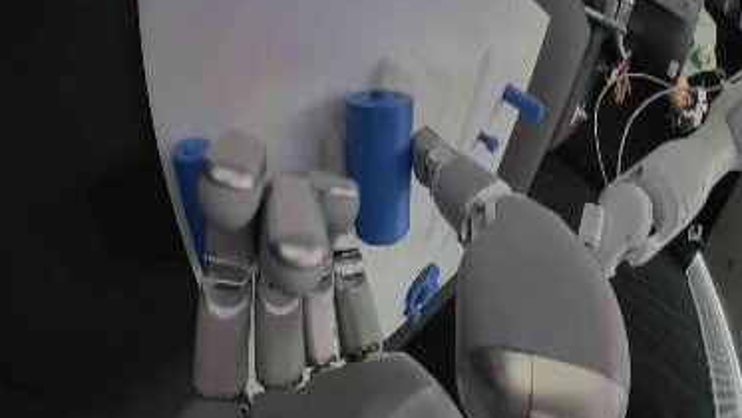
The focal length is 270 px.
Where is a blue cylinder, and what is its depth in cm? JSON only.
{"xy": [378, 124], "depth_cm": 12.1}
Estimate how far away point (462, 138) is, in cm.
23.6
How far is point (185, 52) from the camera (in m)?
0.07
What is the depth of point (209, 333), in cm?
7.1
